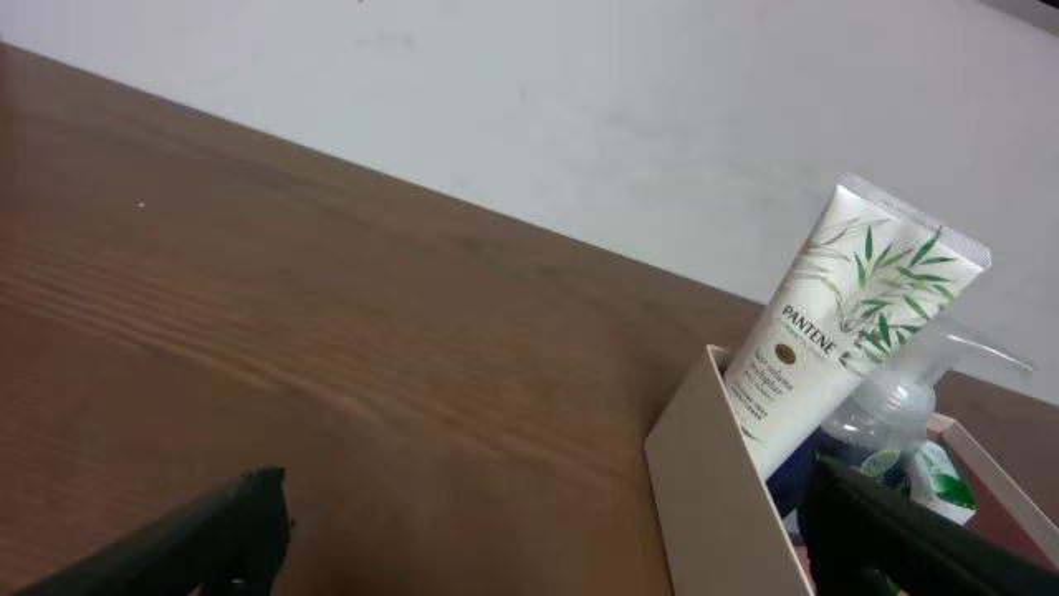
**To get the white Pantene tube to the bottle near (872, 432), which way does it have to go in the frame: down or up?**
down

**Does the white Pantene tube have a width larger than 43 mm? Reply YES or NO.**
YES

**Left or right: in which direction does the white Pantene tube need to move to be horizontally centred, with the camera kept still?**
left

